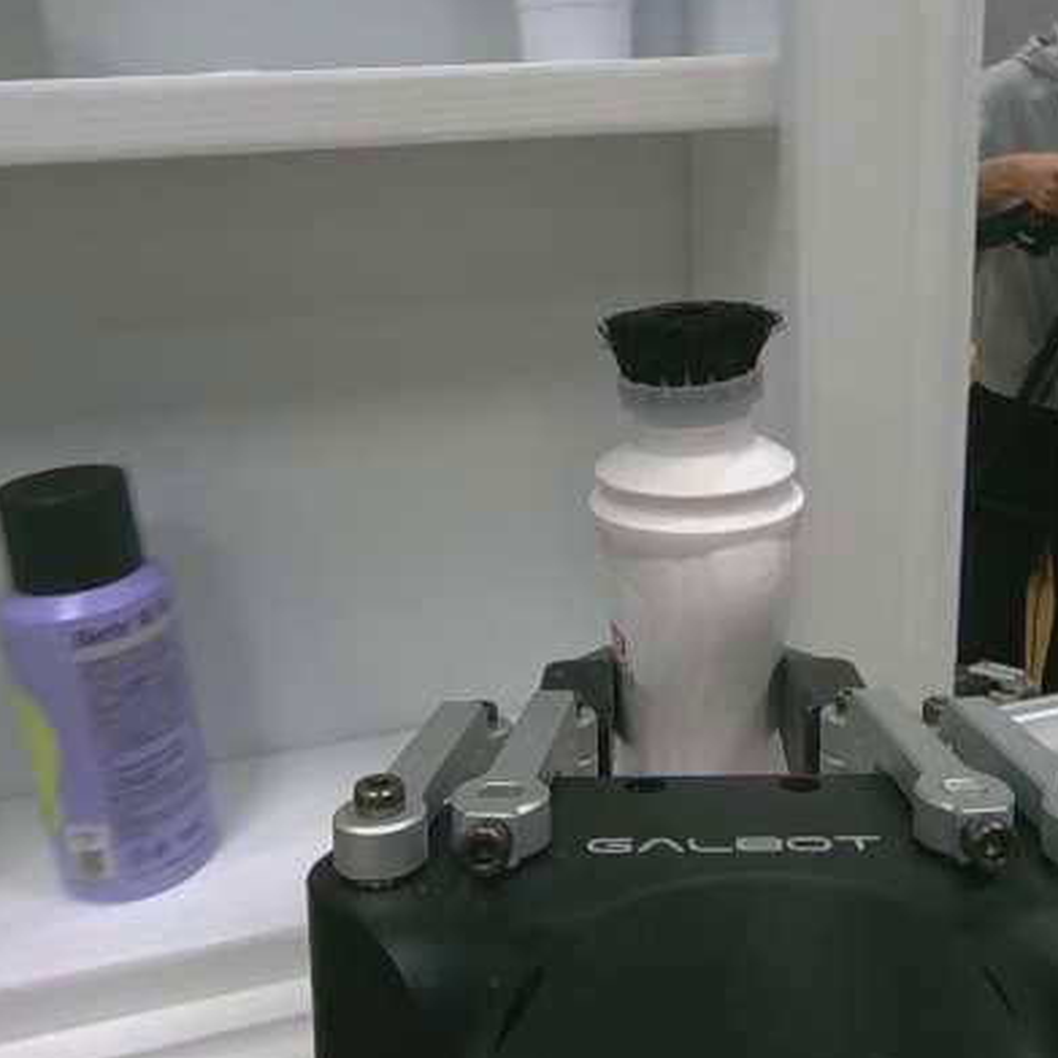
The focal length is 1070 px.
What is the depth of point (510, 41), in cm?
33.0
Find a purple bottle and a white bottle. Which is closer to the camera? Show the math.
Purple bottle: pixel (104, 683), depth: about 28.5 cm
White bottle: pixel (694, 550), depth: about 19.0 cm
Compare the depths: 19.0 < 28.5
Closer: white bottle
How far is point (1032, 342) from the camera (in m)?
1.599
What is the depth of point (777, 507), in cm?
19.5
